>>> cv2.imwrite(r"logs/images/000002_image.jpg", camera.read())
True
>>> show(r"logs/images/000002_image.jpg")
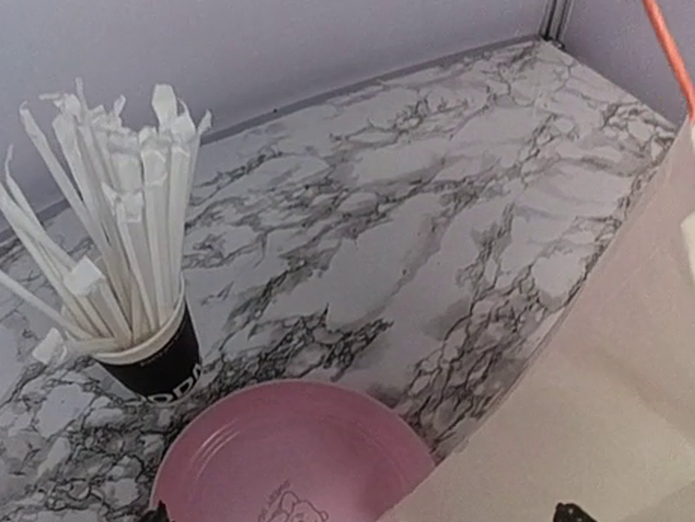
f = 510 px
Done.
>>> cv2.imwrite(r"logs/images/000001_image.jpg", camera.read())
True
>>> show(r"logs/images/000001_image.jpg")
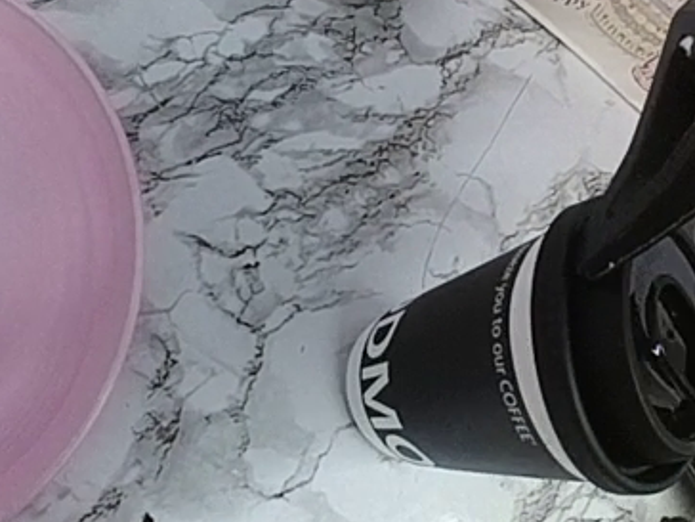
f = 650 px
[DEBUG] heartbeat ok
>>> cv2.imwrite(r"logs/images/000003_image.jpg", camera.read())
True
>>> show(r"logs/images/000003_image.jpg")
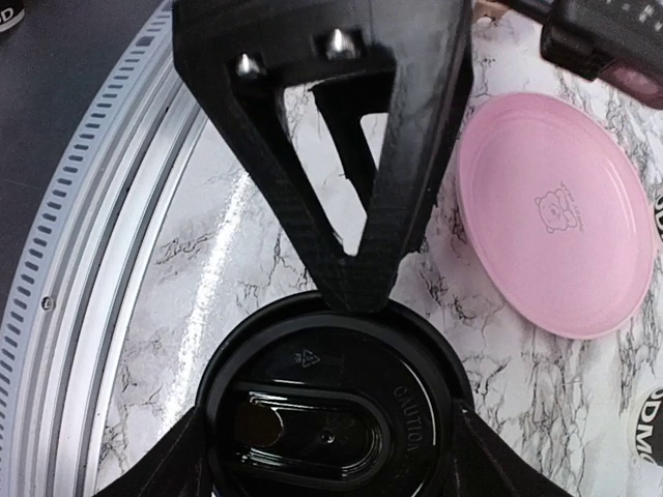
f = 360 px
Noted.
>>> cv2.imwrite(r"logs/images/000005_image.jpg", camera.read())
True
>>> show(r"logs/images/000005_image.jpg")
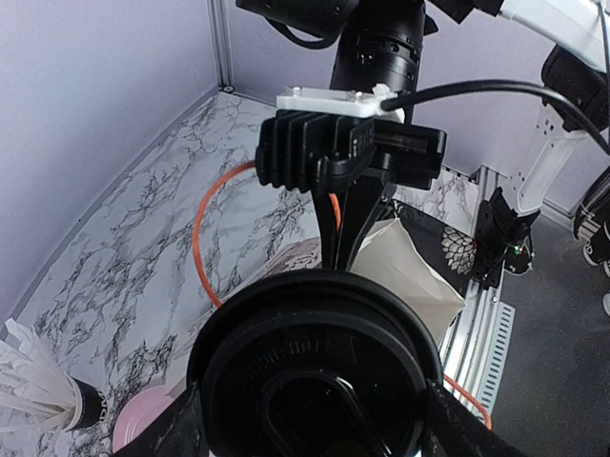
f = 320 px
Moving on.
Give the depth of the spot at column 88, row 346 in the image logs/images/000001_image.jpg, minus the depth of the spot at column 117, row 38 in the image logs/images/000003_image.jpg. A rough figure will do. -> -10 centimeters.
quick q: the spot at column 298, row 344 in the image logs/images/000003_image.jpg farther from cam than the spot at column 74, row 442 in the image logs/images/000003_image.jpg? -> Nope.
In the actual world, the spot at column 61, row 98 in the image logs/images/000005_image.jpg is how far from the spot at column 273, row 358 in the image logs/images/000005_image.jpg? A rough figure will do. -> About 61 centimeters.
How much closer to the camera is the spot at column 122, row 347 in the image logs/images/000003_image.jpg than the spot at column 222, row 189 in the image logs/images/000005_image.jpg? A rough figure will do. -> 40 centimeters.
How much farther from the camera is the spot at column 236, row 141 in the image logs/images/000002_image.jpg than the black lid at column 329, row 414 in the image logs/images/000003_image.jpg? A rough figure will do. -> 50 centimeters.
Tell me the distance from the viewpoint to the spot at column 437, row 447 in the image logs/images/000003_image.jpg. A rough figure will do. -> About 8 centimeters.
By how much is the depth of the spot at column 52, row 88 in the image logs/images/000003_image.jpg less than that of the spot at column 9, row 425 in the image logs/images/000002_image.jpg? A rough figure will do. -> 9 centimeters.
